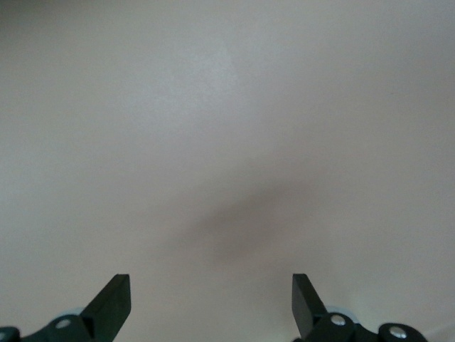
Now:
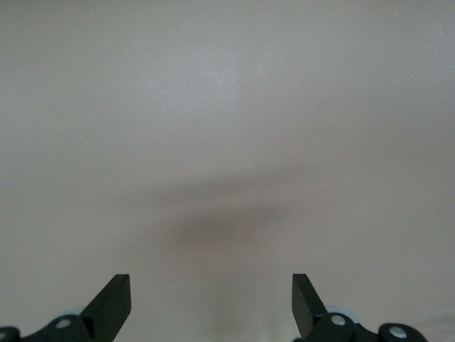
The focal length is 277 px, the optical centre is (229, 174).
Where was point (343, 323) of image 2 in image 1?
on the gripper
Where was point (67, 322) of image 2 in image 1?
on the gripper
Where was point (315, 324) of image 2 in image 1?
on the gripper
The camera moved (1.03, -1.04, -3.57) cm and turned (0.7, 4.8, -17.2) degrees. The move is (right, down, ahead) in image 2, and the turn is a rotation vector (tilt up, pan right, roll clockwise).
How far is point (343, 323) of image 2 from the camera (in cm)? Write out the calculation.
In image 1: it moves with the camera, so can't triangulate
Depth by eye ≈ 10.2 cm
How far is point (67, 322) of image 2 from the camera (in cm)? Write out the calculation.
In image 1: it moves with the camera, so can't triangulate
Depth by eye ≈ 10.3 cm
